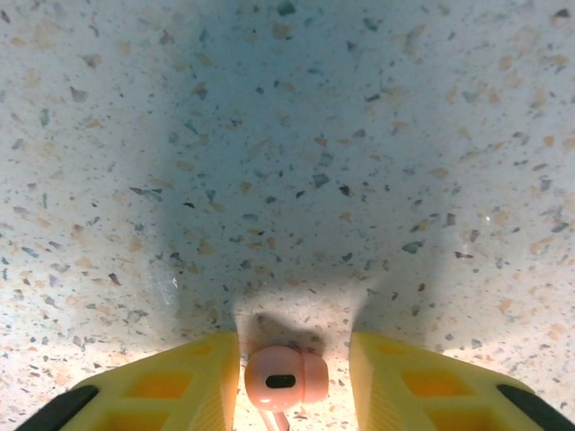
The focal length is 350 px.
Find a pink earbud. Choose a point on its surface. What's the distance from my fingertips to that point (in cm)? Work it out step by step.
Where the fingertips would meet: pixel (294, 349), depth ~ 9.3 cm
Pink earbud: pixel (286, 379), depth ~ 8.3 cm
Ahead = object depth - fingertip depth = 8.3 - 9.3 = -1.0 cm
Right of the fingertips ~ -0.2 cm
Down from the fingertips ~ 0.3 cm
Total distance = sqrt(ahead**2 + right**2 + down**2) = sqrt((-1.0)**2 + (-0.2)**2 + 0.3**2) = 1.1 cm
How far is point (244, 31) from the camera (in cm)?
6.1
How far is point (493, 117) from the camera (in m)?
0.07
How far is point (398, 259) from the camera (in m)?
0.08
